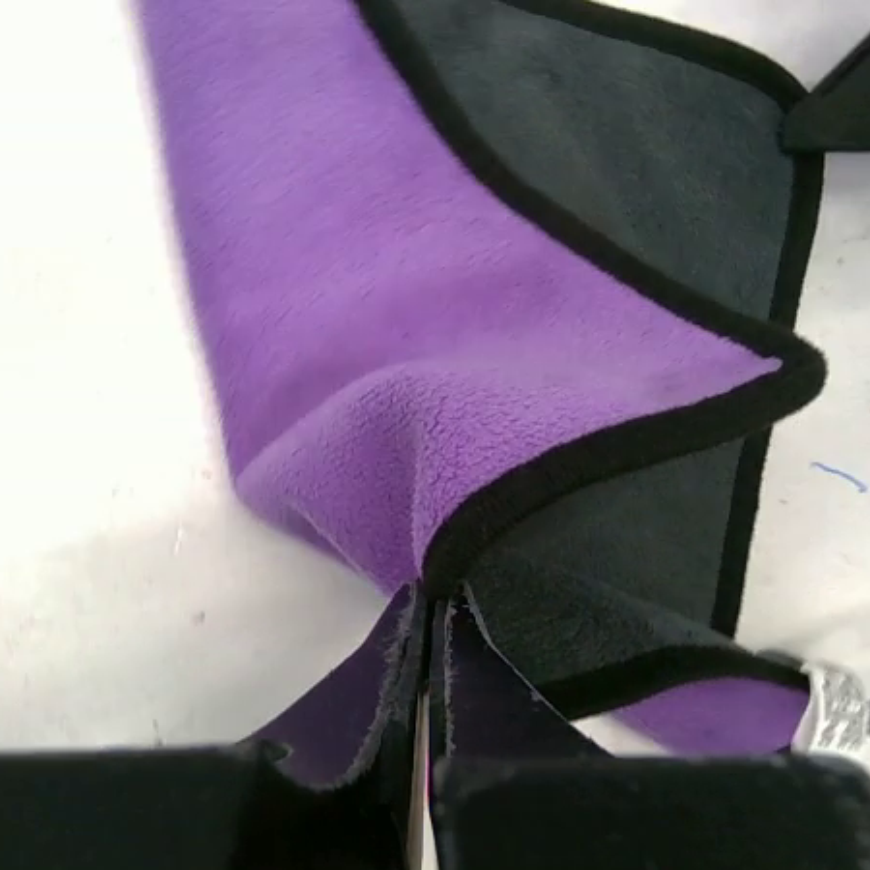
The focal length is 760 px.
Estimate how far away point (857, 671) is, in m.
0.264
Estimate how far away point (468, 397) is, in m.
0.155
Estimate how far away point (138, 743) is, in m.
0.205
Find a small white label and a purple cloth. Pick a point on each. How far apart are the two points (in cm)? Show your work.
Small white label: at (836, 725), depth: about 21.9 cm
Purple cloth: at (405, 339), depth: about 21.4 cm
Offset across the image: about 16.8 cm
Depth offset = 21.9 - 21.4 = 0.5 cm
Distance = sqrt(offset across the image^2 + depth offset^2) = sqrt(16.8^2 + 0.5^2) = 16.8 cm
